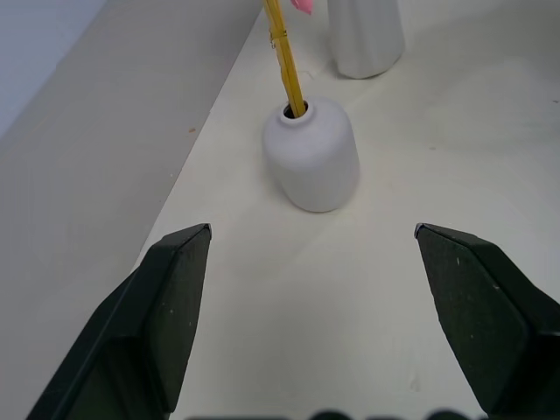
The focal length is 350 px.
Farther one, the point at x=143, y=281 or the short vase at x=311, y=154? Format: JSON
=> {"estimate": "short vase at x=311, y=154"}
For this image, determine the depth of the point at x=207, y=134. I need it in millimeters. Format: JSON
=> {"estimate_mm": 401}
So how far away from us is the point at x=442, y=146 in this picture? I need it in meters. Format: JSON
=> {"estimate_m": 0.298}
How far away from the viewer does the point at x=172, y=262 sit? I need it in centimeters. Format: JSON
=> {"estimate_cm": 7.2}
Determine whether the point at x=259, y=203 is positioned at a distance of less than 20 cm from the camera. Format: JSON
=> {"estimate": false}
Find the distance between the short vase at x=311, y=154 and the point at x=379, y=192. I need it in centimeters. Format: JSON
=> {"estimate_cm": 8.5}
